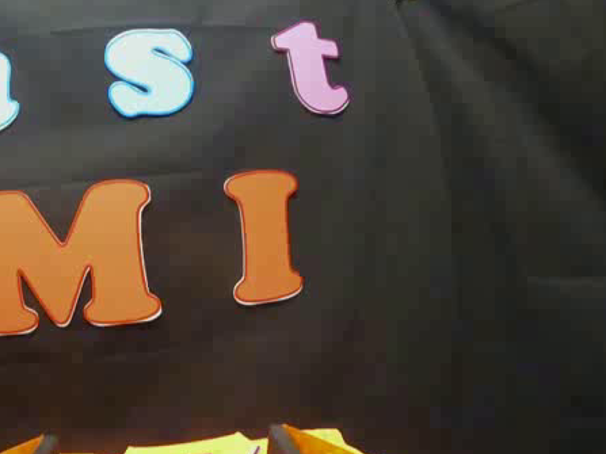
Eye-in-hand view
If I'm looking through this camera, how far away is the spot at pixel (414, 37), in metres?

Around 1.325m.

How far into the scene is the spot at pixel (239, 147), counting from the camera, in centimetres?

It's about 99.1cm away.

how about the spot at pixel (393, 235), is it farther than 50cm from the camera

Yes.

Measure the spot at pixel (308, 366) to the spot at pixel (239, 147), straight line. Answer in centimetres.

The distance is about 60.6cm.

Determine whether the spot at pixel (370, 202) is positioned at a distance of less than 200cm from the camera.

Yes.

